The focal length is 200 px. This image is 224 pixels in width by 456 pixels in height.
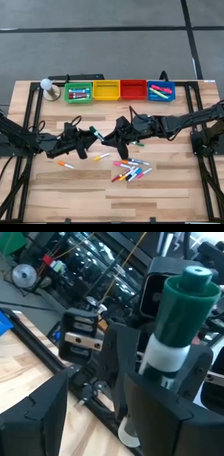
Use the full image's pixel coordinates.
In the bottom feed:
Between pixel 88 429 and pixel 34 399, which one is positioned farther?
pixel 88 429

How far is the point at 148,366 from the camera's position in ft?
0.321

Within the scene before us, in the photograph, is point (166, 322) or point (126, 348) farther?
point (126, 348)

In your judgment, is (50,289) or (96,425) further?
(50,289)

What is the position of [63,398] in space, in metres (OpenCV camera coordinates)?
(-0.021, 0.024, 0.085)

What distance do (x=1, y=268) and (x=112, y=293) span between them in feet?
7.939

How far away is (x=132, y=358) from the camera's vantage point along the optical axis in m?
0.162

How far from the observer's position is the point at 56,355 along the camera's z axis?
2.450 feet

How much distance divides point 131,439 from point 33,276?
4364 millimetres

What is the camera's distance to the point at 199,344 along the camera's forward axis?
170 millimetres

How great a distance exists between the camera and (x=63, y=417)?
0.088 m

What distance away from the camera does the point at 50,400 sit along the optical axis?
68 millimetres

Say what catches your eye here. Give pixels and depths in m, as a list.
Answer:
- green cap (193,288): 0.074 m

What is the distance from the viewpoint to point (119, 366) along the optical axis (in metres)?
0.154

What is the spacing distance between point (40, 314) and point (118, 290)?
1695 mm

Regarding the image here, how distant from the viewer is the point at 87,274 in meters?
4.335

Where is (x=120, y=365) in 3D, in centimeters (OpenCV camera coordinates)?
(0.6, 1.6, 15.5)

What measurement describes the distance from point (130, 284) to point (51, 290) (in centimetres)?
171.7
